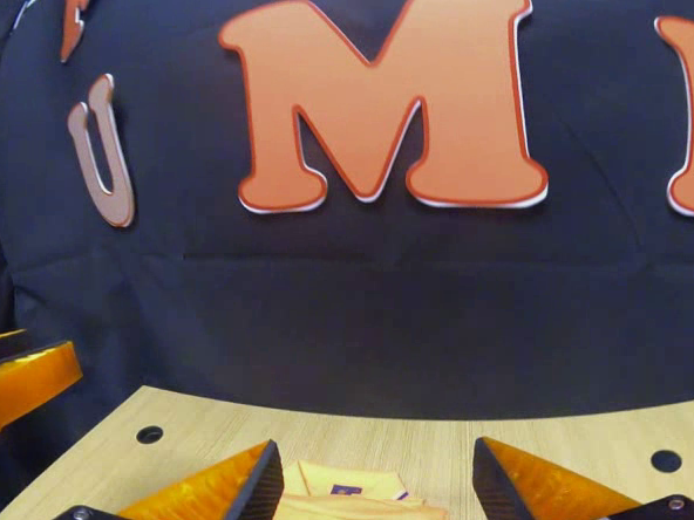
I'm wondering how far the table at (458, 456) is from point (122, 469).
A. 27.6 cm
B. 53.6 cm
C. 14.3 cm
B.
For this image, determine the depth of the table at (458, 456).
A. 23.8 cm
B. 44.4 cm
B.
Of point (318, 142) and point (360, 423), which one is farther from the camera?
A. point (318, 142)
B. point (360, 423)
B.
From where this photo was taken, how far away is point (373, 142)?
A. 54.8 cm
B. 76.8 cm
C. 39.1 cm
C.
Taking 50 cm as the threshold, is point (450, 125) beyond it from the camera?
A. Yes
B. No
B.
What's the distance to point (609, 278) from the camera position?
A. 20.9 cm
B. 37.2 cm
B.
